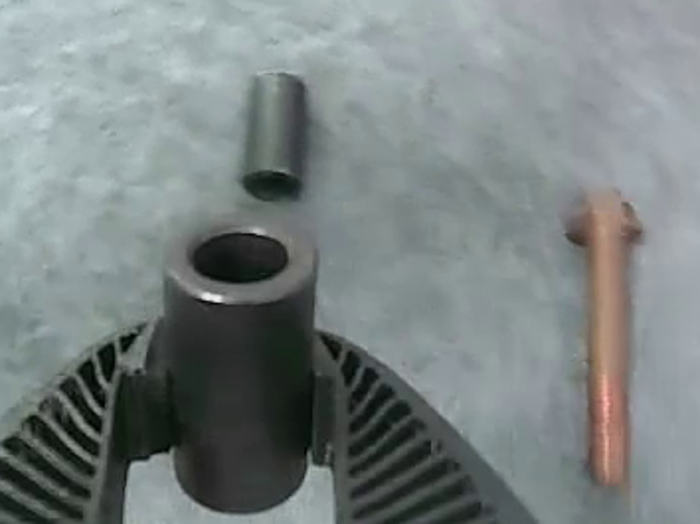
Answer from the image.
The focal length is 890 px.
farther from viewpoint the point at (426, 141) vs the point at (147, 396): the point at (426, 141)
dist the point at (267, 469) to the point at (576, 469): 132 mm
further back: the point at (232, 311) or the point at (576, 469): the point at (576, 469)
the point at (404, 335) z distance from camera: 244 mm
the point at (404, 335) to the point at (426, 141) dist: 62 mm
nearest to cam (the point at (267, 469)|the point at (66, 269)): the point at (267, 469)
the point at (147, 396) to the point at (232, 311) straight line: 19 mm
